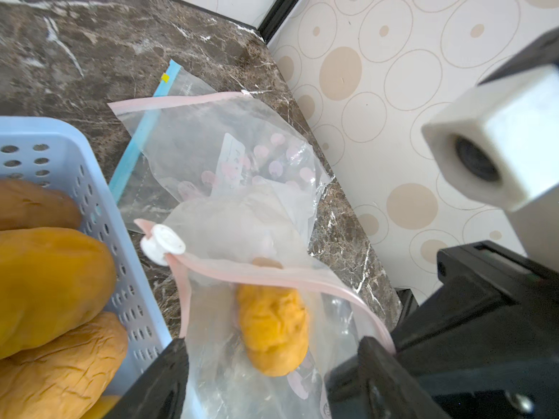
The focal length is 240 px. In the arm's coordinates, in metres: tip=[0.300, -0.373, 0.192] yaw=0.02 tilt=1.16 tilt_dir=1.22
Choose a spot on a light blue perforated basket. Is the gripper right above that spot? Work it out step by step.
Light blue perforated basket: pixel (37, 150)
Where the gripper would land: (143, 363)
Offset right in the image ≈ -0.117 m
Offset up in the image ≈ 0.112 m
Image right, in the arm's axes = (cos(yaw), sin(yaw)) = (cos(0.02), sin(0.02)) = (1.000, 0.020)
Image up, in the arm's axes = (-sin(yaw), cos(yaw)) = (-0.020, 1.000)
Move = offset right × image right + offset up × image up = -0.117 × (1.000, 0.020) + 0.112 × (-0.020, 1.000) = (-0.119, 0.110) m
Goal = tip + move = (0.300, -0.373) + (-0.119, 0.110) = (0.181, -0.263) m
Distance to move = √((-0.119)² + 0.110²) = 0.162 m
Lined up (within 0.02 m)? 0.162 ≥ 0.02, so no
